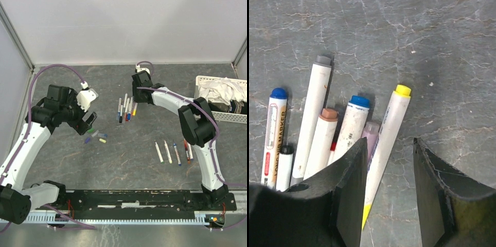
How much further along its pointing direction must the tool tip go to reach the level of the yellow pen at column 389, row 126? Measure in cm. Roughly is fine. about 2 cm
Tell me if the tool tip is pointed at the yellow pen at column 389, row 126 with no more than 2 cm of miss. (yes/no) yes
